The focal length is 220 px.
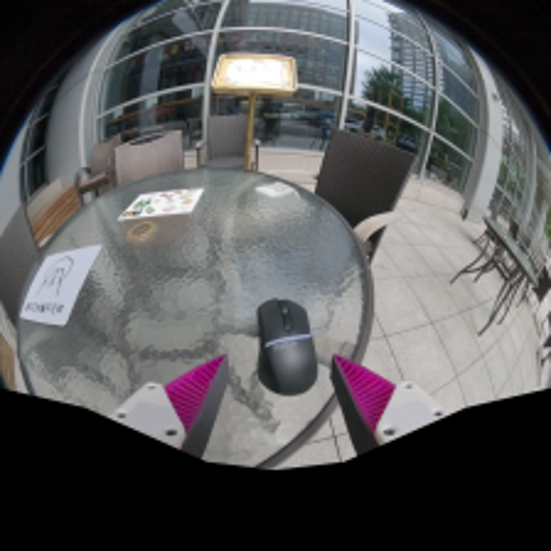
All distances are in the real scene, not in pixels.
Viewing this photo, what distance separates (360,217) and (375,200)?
0.127 m

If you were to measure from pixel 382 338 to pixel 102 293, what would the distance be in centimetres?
130.7

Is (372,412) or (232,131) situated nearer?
(372,412)

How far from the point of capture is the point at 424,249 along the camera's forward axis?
6.232ft

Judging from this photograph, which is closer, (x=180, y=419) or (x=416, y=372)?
(x=180, y=419)

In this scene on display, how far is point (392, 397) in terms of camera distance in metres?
0.085

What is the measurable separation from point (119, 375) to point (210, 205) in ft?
1.367

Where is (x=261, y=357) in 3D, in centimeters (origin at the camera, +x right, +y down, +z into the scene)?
(-1.5, 8.9, 21.9)

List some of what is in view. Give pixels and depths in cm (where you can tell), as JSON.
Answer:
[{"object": "black computer mouse", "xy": [289, 345], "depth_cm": 20.0}, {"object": "pale wooden stand", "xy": [249, 77]}, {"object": "dark chair", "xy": [360, 178], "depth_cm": 98.6}, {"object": "round glass-topped bench", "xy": [173, 296]}]

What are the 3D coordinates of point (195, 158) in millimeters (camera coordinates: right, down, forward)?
(-1059, -1531, 2395)

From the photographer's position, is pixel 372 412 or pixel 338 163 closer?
pixel 372 412

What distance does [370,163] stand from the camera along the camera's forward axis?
92.6 centimetres

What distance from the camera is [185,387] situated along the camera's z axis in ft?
0.330

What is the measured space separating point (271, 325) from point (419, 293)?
5.426 ft

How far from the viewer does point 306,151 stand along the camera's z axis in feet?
8.572

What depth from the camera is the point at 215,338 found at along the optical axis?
23.7cm

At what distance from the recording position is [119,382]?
0.172 m

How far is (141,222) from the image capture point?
41.7 centimetres
